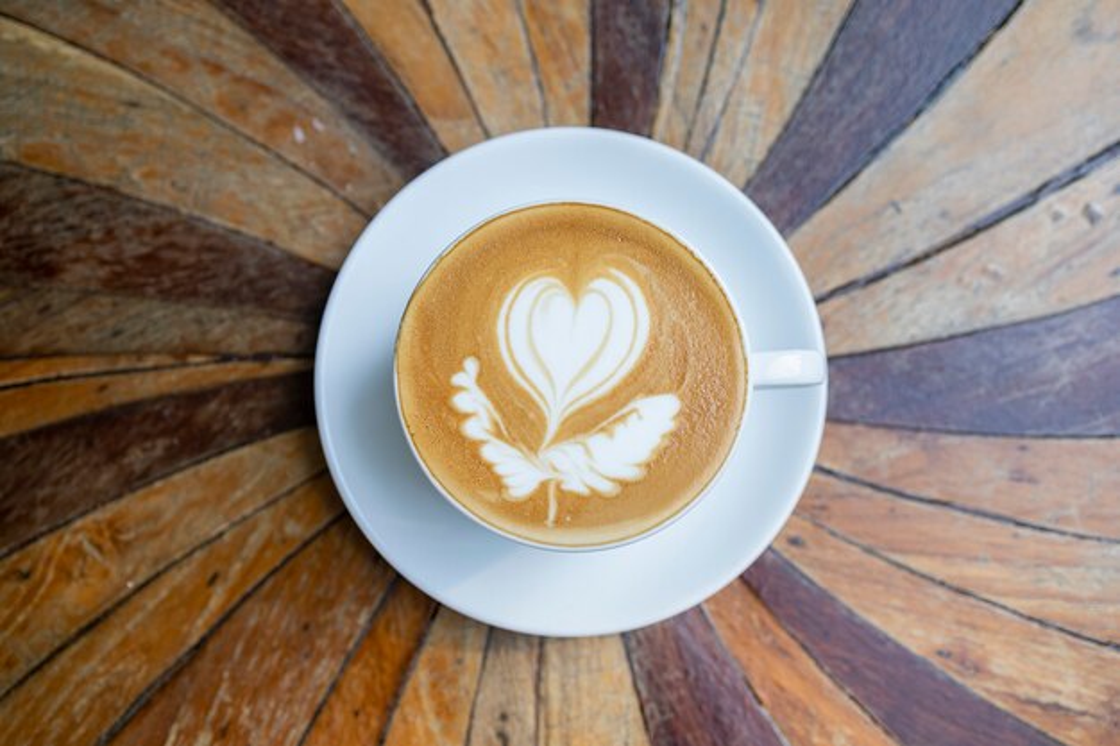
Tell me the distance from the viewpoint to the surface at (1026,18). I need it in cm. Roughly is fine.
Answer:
38 cm
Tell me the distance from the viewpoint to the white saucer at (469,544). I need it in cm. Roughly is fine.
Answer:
36 cm
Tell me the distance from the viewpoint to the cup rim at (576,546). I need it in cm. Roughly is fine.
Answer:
33 cm
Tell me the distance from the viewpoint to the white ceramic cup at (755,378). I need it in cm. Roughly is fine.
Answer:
34 cm
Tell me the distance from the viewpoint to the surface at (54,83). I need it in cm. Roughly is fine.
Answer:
36 cm
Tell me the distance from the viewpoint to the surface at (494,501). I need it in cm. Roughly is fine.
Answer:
33 cm
